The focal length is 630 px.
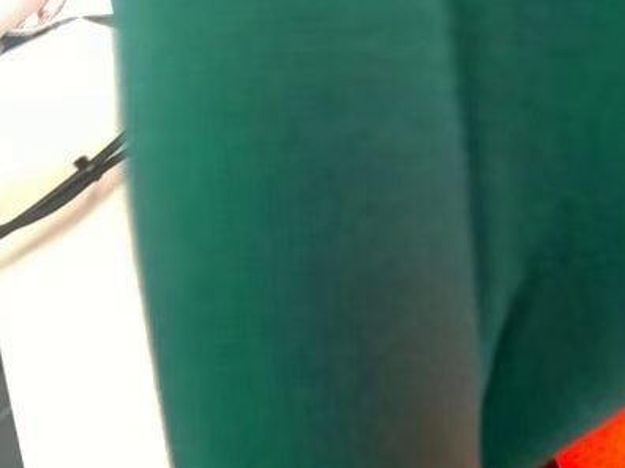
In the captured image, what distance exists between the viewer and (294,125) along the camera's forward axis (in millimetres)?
55

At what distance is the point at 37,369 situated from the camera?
0.294 m

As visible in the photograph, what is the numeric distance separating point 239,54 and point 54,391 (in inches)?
10.56

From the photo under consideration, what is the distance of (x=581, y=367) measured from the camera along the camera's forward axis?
6.3 centimetres

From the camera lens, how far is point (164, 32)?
5.7 centimetres

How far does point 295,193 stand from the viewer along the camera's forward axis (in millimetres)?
55

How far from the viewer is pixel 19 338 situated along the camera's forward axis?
31.1 centimetres

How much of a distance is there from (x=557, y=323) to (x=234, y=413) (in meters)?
0.033

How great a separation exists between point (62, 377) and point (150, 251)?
0.853 ft

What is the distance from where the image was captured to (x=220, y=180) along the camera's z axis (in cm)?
5.6

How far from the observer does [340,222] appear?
0.180ft

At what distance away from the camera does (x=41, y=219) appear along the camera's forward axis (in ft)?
1.221

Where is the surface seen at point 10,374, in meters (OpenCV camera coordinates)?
(-0.146, 0.068, 0.295)

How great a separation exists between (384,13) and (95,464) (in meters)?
0.244

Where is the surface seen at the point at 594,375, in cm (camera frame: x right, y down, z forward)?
(2.9, 1.5, 6.4)

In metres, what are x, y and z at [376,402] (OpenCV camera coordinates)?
(0.006, 0.015, 0.055)

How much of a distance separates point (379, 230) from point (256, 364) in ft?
0.053

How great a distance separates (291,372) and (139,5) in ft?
0.119
